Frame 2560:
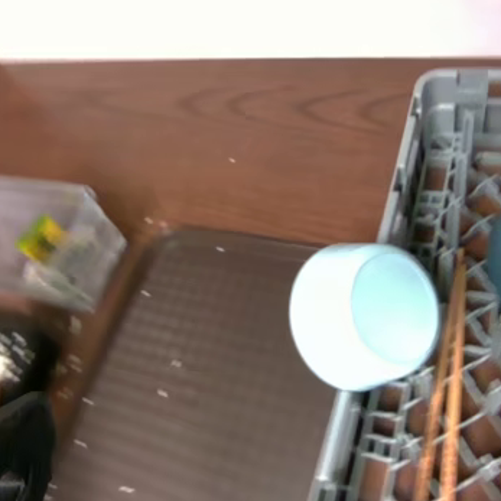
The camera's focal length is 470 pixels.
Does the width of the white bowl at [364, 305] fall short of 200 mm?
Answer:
yep
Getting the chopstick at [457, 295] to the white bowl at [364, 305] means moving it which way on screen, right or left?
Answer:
left
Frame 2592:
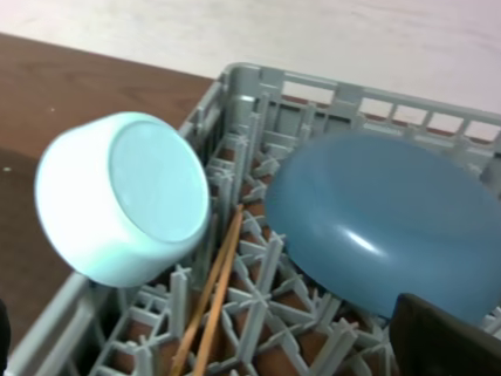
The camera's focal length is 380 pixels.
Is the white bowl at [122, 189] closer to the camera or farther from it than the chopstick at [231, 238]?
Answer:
closer
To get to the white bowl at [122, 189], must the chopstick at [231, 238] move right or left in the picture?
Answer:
left
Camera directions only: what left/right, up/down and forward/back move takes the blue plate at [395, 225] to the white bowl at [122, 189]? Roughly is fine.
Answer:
left 179 mm; up 25 mm; back 45 mm
